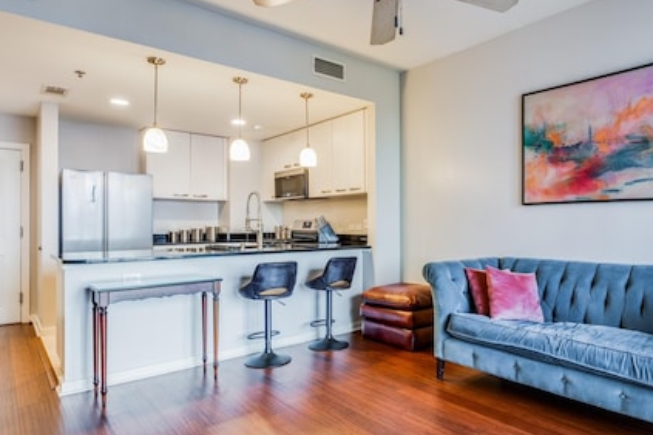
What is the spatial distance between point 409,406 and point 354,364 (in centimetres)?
91

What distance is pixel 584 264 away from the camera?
318cm

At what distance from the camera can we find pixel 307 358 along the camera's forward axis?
3877mm

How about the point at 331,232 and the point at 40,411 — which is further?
the point at 331,232

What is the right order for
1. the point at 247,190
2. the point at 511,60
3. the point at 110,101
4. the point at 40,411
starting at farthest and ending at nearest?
the point at 247,190, the point at 110,101, the point at 511,60, the point at 40,411

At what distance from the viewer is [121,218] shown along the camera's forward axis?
18.2 feet

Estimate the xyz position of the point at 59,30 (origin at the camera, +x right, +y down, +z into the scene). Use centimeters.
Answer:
(-169, -120, 312)

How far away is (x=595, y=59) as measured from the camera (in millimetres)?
3266

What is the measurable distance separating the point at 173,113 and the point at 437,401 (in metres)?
4.32

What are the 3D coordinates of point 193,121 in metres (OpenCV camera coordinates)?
(-1.62, -1.20, 5.86)

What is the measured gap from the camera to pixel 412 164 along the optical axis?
4841 mm

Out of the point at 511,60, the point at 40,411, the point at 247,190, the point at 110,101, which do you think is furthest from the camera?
the point at 247,190

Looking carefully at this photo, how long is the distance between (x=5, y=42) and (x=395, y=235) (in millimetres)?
3627

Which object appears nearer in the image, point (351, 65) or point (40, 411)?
point (40, 411)

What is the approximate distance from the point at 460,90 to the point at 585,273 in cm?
212

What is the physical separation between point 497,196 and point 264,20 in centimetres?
249

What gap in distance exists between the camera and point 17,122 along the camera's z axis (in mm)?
5693

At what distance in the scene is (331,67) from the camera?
4.35m

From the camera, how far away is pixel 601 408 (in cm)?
249

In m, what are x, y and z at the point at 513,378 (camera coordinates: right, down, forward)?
(1.21, 1.04, 2.77)

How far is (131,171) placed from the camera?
247 inches

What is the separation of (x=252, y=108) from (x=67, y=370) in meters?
3.10

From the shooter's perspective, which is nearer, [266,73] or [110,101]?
[266,73]
